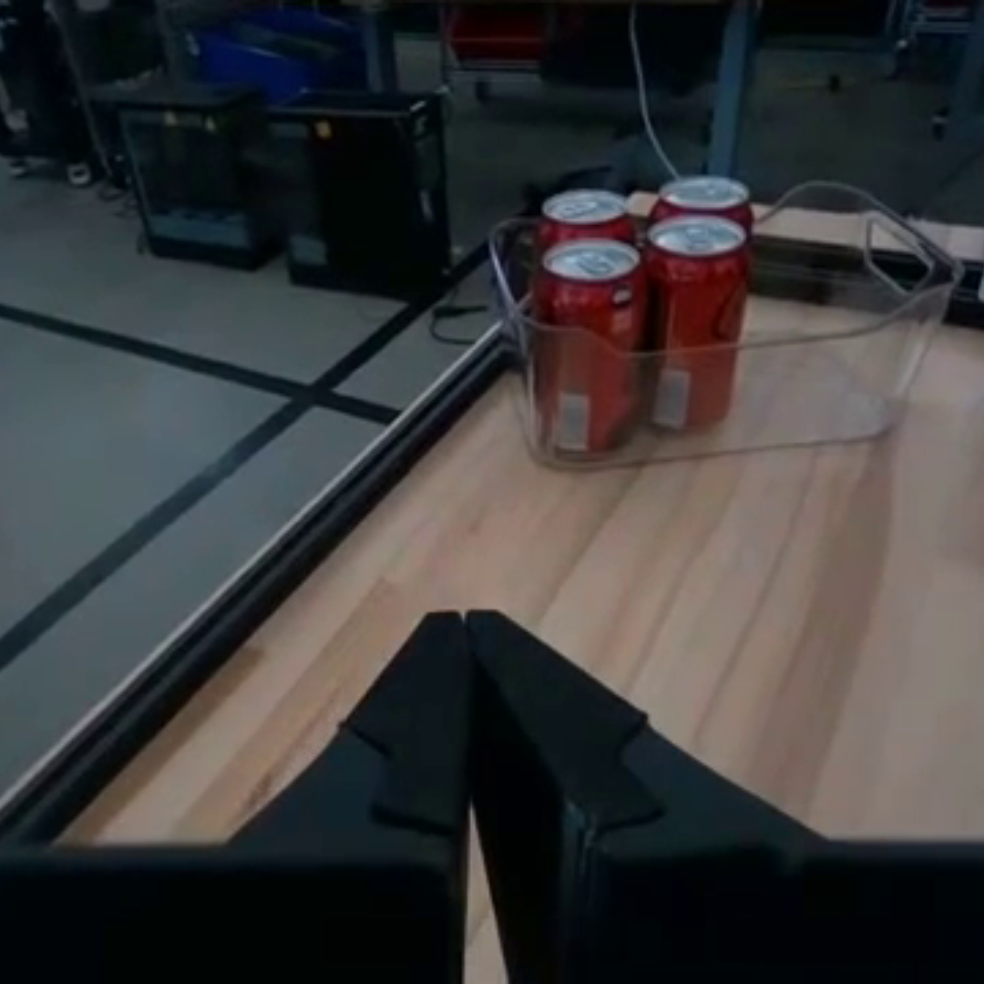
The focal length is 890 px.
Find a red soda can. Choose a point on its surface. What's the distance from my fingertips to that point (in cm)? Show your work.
Where the fingertips would meet: pixel (454, 655), depth ≈ 11.0 cm
Red soda can: pixel (698, 195), depth ≈ 56.0 cm
Forward = object depth - fingertip depth = 56.0 - 11.0 = 45.0 cm
Right of the fingertips ≈ 19.7 cm
Down from the fingertips ≈ -21.3 cm
Total distance = √(forward² + right² + down²) = √(45.0² + 19.7² + (-21.3)²) = 53.5 cm
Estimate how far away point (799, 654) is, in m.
0.430
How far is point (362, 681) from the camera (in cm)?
44.7
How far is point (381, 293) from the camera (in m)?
2.802
